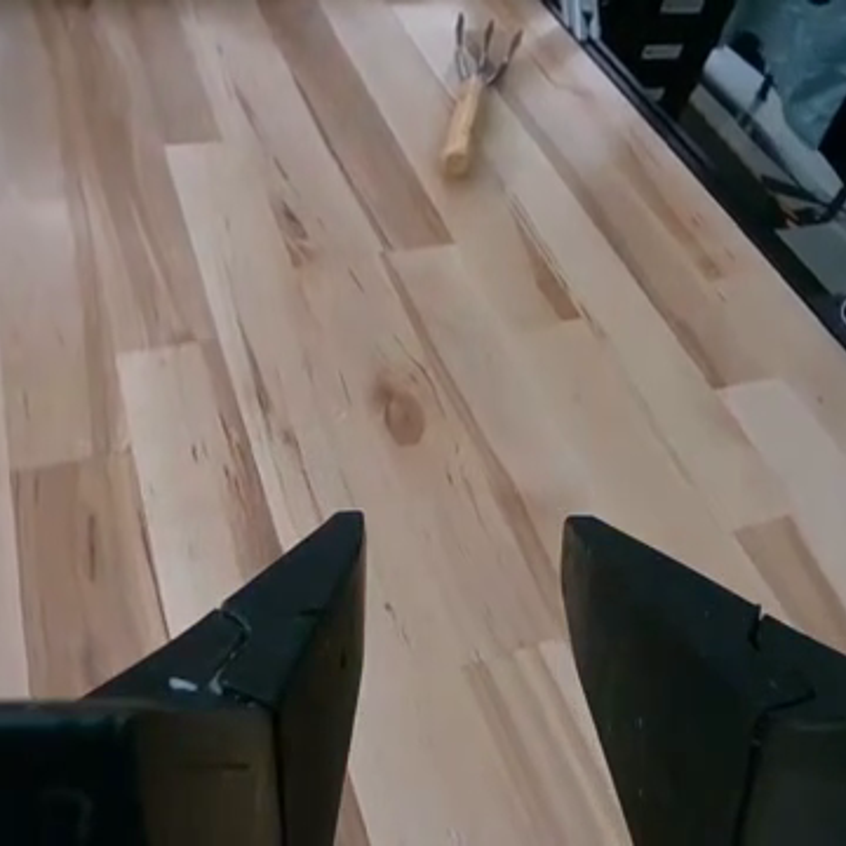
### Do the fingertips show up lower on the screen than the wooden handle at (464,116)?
Yes.

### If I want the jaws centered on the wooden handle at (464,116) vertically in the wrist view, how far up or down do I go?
The vertical component of the wooden handle at (464,116)'s offset from the gripper axis, in the wrist image, is 7.7 centimeters up.

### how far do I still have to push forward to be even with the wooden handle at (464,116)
In the pointing direction, the distance still to close between the jaws and the wooden handle at (464,116) is 39.8 centimeters.

